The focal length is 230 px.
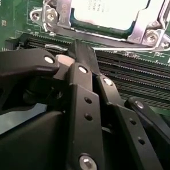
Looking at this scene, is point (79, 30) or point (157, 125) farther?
point (79, 30)

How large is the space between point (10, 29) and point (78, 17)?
0.058 metres

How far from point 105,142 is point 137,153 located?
0.014m

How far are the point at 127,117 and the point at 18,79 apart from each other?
0.050 m

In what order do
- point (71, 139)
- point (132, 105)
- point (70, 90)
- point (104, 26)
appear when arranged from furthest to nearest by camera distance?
point (104, 26) > point (132, 105) > point (70, 90) > point (71, 139)

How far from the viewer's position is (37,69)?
10.4cm

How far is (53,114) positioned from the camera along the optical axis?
9.1 cm

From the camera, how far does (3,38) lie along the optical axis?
0.178 meters

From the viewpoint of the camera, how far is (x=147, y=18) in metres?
0.148

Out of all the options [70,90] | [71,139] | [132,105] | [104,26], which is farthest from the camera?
[104,26]

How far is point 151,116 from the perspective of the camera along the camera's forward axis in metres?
0.119

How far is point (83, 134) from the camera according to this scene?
0.254 feet

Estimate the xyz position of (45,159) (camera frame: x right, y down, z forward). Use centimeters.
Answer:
(-1.2, 2.3, 7.1)

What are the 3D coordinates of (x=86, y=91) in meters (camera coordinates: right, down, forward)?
(0.001, 0.003, 0.103)

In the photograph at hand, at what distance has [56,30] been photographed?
0.164 metres

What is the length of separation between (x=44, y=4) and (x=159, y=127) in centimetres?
10.5

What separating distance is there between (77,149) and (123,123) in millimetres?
32

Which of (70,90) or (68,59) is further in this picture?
(68,59)

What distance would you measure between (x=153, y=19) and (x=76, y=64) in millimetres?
63

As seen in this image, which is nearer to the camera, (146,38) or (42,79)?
(42,79)

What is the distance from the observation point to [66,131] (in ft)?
0.263

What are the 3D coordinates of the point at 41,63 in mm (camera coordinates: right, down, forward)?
(-21, -10, 107)

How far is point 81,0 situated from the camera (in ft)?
0.473
